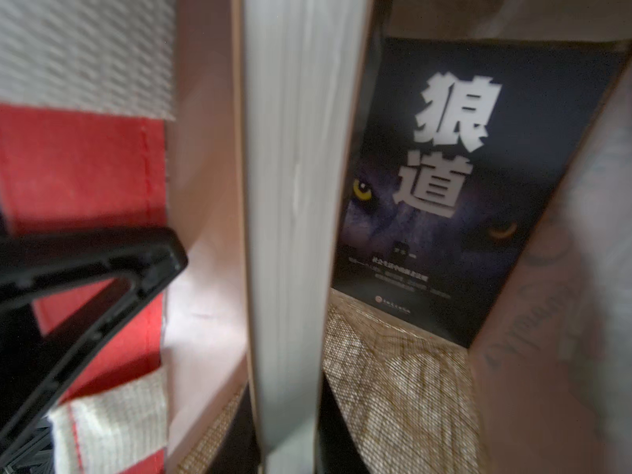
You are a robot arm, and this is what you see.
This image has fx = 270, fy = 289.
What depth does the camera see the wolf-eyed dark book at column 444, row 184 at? 0.18 meters
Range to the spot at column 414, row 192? 0.19 meters
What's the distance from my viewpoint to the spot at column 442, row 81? 0.16 meters
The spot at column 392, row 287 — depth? 0.23 meters
